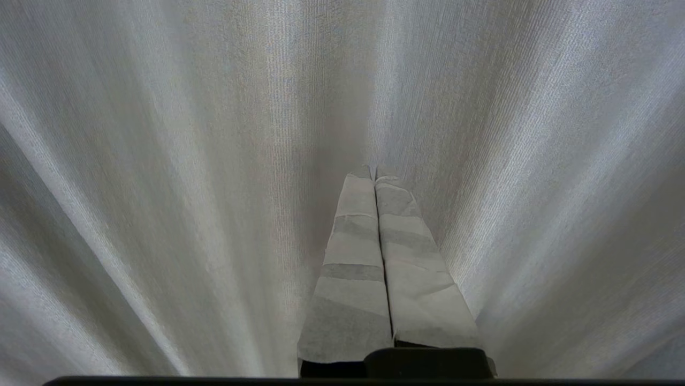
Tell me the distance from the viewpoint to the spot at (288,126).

14.8 inches

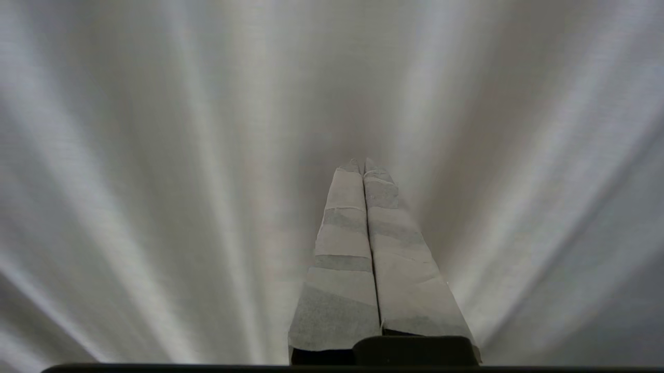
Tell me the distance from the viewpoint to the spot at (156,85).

14.2 inches

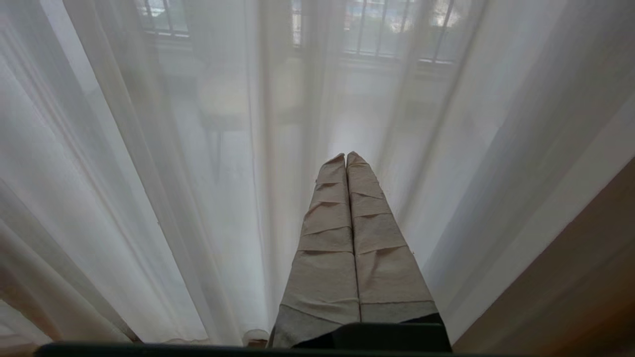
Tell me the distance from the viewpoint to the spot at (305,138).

23.2 inches

